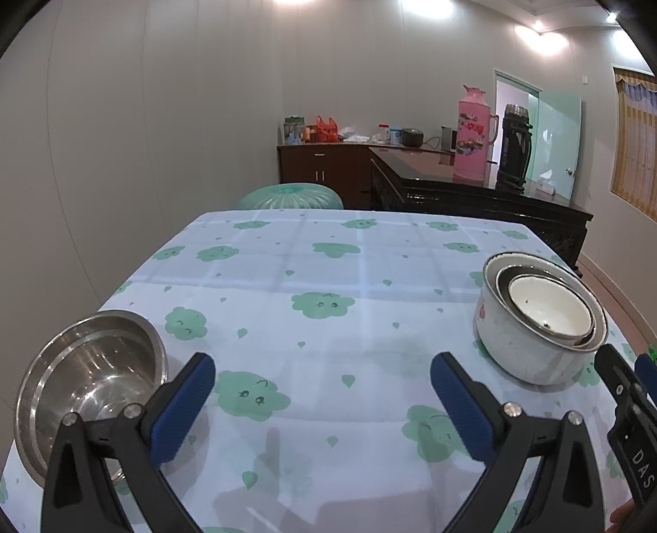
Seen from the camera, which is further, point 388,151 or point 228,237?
point 388,151

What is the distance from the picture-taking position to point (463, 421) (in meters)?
0.07

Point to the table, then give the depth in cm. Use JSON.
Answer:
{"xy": [329, 266], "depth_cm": 34.9}

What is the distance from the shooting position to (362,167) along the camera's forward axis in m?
2.46

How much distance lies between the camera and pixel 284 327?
0.828 ft

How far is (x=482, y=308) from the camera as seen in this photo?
213 mm

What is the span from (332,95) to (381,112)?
0.56 metres

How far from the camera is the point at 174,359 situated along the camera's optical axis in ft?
0.69

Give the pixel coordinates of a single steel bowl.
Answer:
(89, 385)

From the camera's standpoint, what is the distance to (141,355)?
0.562 ft

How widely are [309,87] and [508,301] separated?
292.3 cm

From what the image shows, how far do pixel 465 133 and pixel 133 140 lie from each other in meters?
1.09

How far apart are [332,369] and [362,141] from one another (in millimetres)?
2743

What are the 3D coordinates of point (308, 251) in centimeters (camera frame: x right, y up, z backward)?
(-3.0, 2.1, -38.3)

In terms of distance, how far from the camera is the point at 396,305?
0.28m

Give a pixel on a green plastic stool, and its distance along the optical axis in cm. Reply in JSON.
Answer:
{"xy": [290, 197], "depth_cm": 113.5}

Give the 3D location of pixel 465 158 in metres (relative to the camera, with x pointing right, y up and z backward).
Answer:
(0.494, 0.393, -0.793)

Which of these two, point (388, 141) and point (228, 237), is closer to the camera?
point (228, 237)

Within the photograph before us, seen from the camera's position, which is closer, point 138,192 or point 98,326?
point 98,326

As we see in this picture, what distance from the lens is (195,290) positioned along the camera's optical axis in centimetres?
30.5
